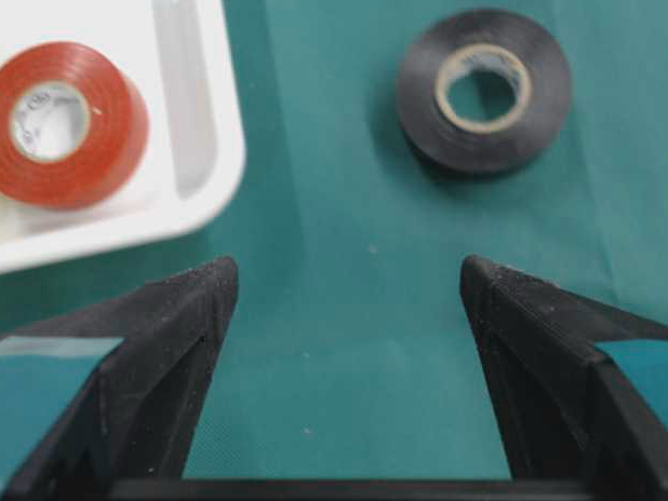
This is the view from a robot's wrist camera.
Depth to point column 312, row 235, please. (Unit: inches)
Around 11.6 in

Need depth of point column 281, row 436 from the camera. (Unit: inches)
Around 11.2 in

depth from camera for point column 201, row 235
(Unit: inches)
Around 11.9 in

